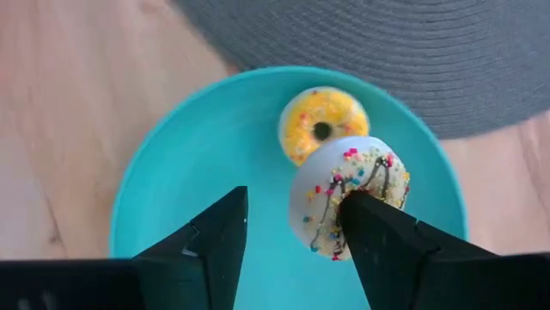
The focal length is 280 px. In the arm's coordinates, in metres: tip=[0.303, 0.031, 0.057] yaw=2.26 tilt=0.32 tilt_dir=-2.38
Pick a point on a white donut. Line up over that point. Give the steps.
White donut: at (331, 186)
Spot straight below the gripper: (300, 200)
Error right in the image ≈ 0.008 m
Error up in the image ≈ 0.009 m
Image right, in the arm's axes = (cos(yaw), sin(yaw)) = (cos(2.26), sin(2.26)) = (-0.636, 0.772)
Image up, in the arm's axes = (-sin(yaw), cos(yaw)) = (-0.772, -0.636)
Move = error right × image right + error up × image up = 0.008 × (-0.636, 0.772) + 0.009 × (-0.772, -0.636) = (-0.012, 0.000) m
New position = tip + move = (0.303, 0.031) + (-0.012, 0.000) = (0.291, 0.031) m
Length of the move = √((-0.012)² + 0.000²) = 0.012 m
Lined up to begin with (within 0.02 m)? 0.012 < 0.02, so yes
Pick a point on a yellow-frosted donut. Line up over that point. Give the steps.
Yellow-frosted donut: at (322, 125)
Spot straight below the gripper: (300, 200)
Error right in the image ≈ 0.015 m
Error up in the image ≈ 0.032 m
Image right, in the arm's axes = (cos(yaw), sin(yaw)) = (cos(2.26), sin(2.26)) = (-0.636, 0.772)
Image up, in the arm's axes = (-sin(yaw), cos(yaw)) = (-0.772, -0.636)
Move = error right × image right + error up × image up = 0.015 × (-0.636, 0.772) + 0.032 × (-0.772, -0.636) = (-0.034, -0.009) m
New position = tip + move = (0.303, 0.031) + (-0.034, -0.009) = (0.269, 0.022) m
Length of the move = √((-0.034)² + (-0.009)²) = 0.035 m
Lined up to begin with (within 0.02 m)? 0.035 ≥ 0.02, so no
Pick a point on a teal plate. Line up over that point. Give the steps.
Teal plate: at (198, 164)
Spot straight below the gripper: (300, 200)
Error right in the image ≈ -0.056 m
Error up in the image ≈ 0.010 m
Image right, in the arm's axes = (cos(yaw), sin(yaw)) = (cos(2.26), sin(2.26)) = (-0.636, 0.772)
Image up, in the arm's axes = (-sin(yaw), cos(yaw)) = (-0.772, -0.636)
Move = error right × image right + error up × image up = -0.056 × (-0.636, 0.772) + 0.010 × (-0.772, -0.636) = (0.028, -0.050) m
New position = tip + move = (0.303, 0.031) + (0.028, -0.050) = (0.331, -0.019) m
Length of the move = √(0.028² + (-0.050)²) = 0.057 m
Lined up to begin with (within 0.02 m)? 0.057 ≥ 0.02, so no
